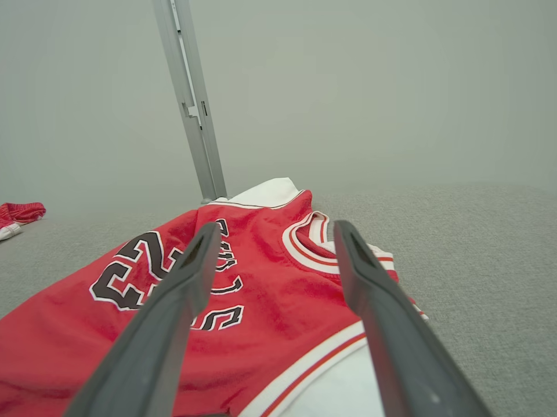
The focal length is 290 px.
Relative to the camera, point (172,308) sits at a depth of 7cm.
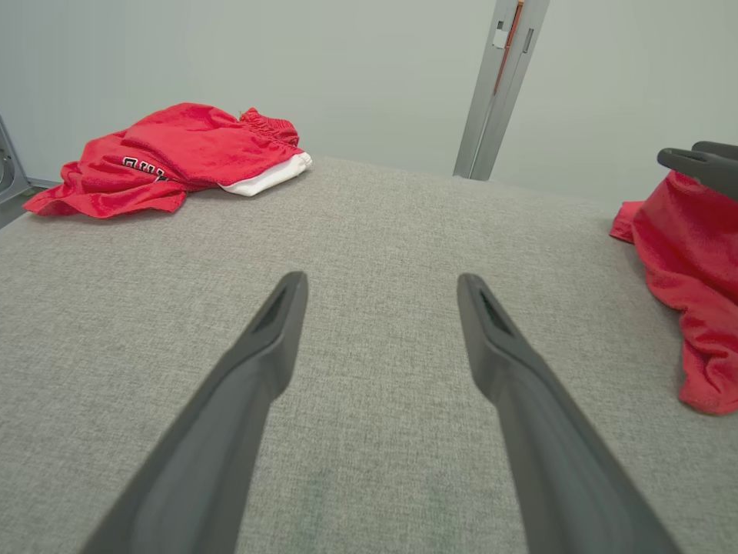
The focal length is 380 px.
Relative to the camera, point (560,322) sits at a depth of 24cm.
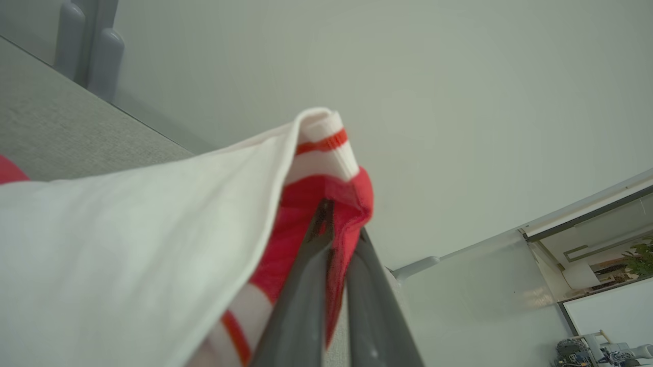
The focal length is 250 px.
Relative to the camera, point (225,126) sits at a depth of 53cm.
